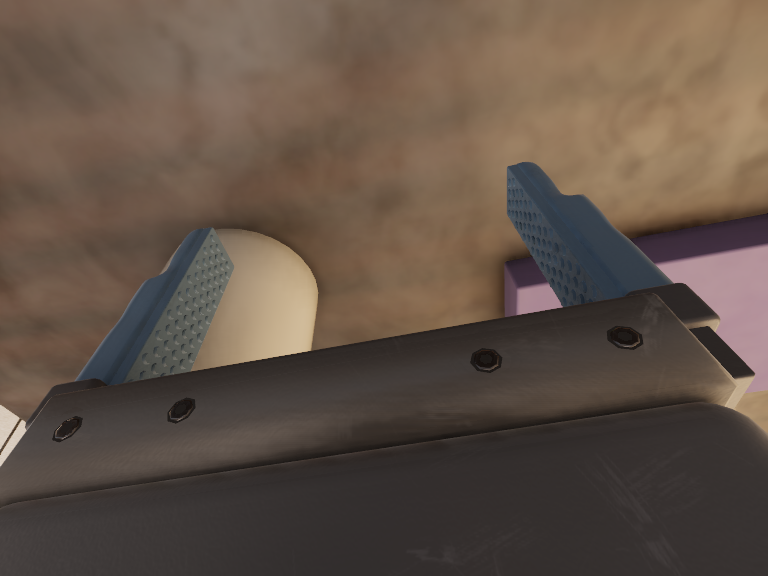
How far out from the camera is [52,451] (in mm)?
63

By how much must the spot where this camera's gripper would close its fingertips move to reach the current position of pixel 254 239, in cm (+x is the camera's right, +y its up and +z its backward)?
(-6.9, 0.3, -8.3)

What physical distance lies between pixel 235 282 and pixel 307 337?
0.168 feet

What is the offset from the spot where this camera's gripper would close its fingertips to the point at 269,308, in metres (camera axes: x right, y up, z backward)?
(-0.050, -0.037, -0.051)

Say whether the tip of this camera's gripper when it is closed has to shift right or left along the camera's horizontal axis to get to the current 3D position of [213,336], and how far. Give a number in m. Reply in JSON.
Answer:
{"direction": "left", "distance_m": 0.066}

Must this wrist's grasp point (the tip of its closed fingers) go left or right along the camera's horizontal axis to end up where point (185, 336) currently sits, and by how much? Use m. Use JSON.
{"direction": "left", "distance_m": 0.051}

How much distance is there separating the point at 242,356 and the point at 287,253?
88 mm

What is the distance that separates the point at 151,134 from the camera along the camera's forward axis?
20.0 cm

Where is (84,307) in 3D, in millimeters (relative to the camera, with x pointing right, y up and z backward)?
(-209, -14, -272)

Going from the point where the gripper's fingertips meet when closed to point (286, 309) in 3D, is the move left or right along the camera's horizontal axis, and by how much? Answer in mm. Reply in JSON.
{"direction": "left", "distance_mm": 44}

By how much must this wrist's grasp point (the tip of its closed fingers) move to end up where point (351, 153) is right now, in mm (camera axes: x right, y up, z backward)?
(-9, 47, -61)

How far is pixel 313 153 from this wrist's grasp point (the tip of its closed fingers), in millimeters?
81

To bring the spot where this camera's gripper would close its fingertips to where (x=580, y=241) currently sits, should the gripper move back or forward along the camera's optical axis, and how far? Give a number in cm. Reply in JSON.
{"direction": "back", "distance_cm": 5.2}

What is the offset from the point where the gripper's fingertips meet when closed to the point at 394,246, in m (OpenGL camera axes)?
(0.016, 0.000, -0.100)

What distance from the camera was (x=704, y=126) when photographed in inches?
8.25

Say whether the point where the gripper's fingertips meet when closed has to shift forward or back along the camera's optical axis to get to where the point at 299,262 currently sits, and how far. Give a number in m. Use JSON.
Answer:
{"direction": "forward", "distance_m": 0.098}

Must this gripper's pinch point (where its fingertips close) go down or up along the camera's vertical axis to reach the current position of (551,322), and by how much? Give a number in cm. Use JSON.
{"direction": "down", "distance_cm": 3.2}

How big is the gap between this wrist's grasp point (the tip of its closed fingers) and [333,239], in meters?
0.10

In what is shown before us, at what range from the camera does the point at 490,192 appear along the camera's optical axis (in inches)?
9.02
